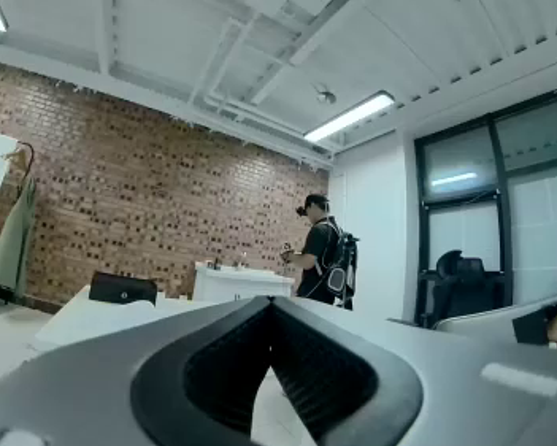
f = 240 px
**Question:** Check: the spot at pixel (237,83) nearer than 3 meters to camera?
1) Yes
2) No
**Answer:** 1

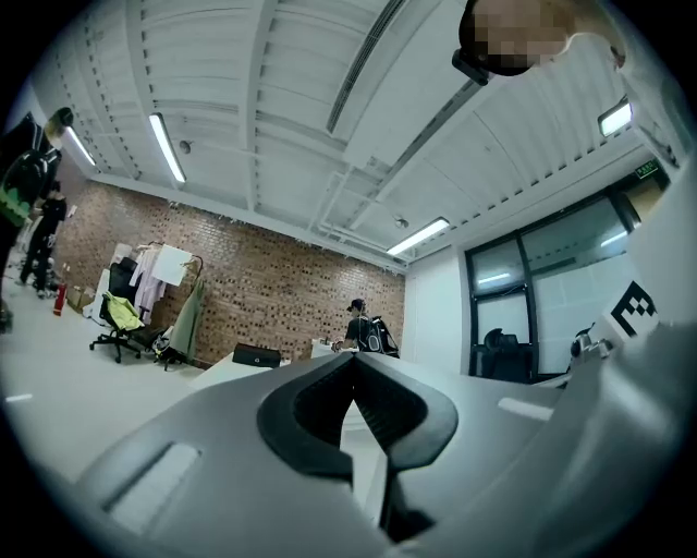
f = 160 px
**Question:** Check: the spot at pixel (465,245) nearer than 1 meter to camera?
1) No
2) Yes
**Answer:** 1

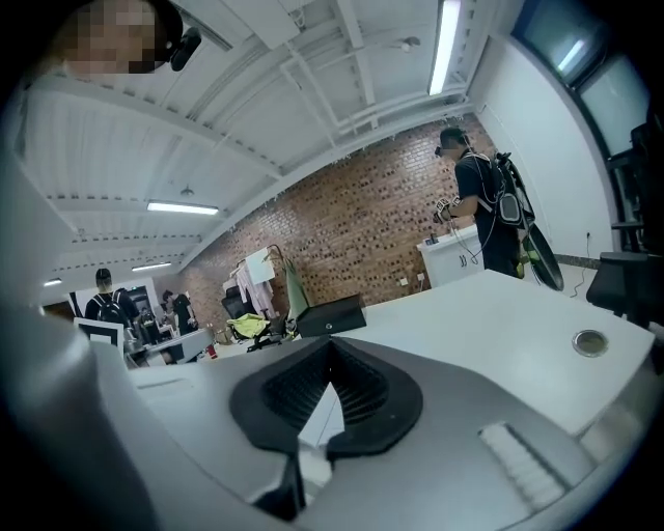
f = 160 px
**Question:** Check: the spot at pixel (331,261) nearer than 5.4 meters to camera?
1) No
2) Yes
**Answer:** 2

